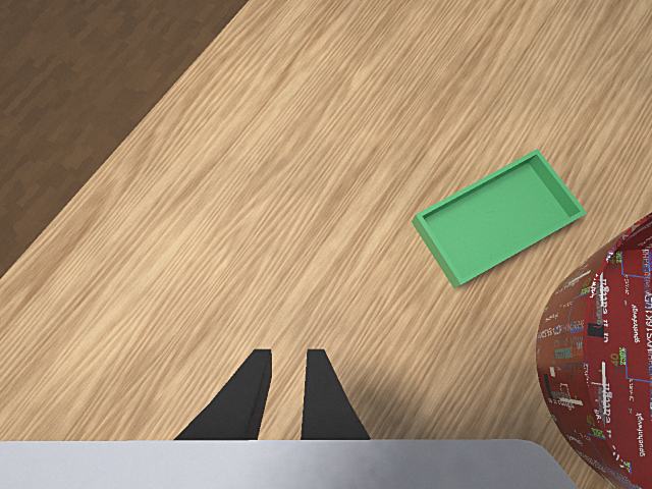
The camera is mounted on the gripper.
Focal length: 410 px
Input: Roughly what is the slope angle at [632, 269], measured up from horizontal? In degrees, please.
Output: 0°
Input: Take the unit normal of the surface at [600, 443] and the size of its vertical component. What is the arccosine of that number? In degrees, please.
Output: 83°
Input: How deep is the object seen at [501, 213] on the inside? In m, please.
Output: 0.011 m
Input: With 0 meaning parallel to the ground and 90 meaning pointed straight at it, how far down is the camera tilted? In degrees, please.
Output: 75°
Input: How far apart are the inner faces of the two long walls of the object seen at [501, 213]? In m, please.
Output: 0.042 m
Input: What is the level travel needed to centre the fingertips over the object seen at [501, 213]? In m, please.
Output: 0.139 m
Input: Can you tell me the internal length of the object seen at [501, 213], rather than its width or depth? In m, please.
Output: 0.081 m
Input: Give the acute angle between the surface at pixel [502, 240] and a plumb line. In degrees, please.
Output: 90°
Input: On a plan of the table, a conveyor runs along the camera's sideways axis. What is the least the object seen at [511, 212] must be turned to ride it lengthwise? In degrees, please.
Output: 29°
